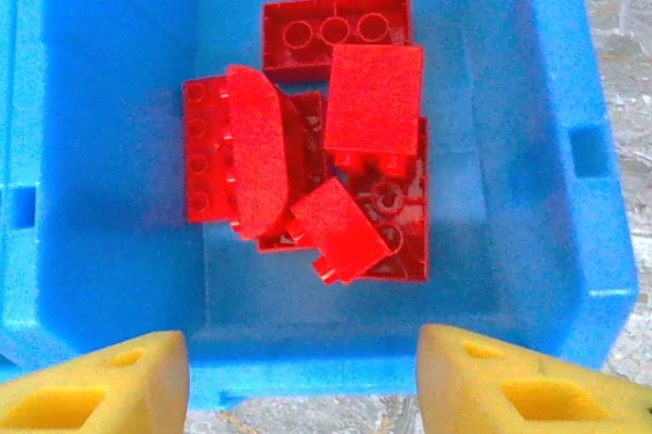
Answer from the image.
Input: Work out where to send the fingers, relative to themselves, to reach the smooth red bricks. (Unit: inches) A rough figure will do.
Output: 1 inch right, 0 inches up and 4 inches forward to get there.
